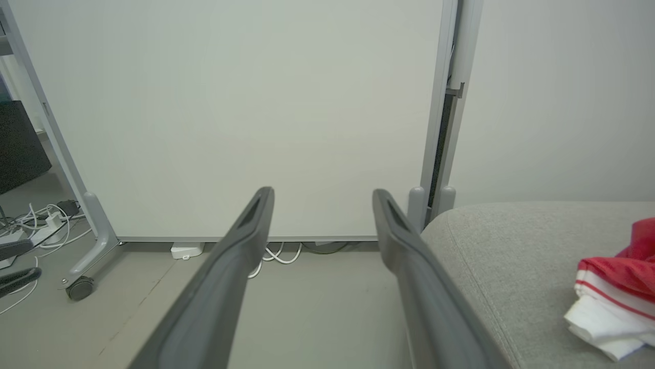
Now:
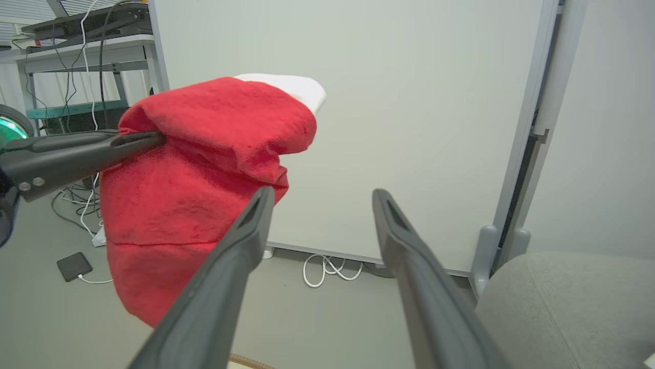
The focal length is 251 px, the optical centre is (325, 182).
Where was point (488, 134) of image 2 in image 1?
[406, 92]
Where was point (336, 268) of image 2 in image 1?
[274, 253]
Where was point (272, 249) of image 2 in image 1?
[201, 244]
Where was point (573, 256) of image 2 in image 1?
[492, 207]
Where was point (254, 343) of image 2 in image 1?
hidden
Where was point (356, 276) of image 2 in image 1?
[295, 258]
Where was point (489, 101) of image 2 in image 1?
[404, 56]
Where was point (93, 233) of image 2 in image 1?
out of view
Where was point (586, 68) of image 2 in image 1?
[495, 16]
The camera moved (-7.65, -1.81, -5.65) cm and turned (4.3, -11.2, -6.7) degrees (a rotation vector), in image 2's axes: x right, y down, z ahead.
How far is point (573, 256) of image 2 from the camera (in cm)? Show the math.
Same point in image 1: (492, 207)
Lens distortion: too large to triangulate
Depth ≈ 39.0 cm
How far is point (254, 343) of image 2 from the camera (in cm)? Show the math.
Same point in image 1: hidden, so can't triangulate
Depth ≈ 62.8 cm
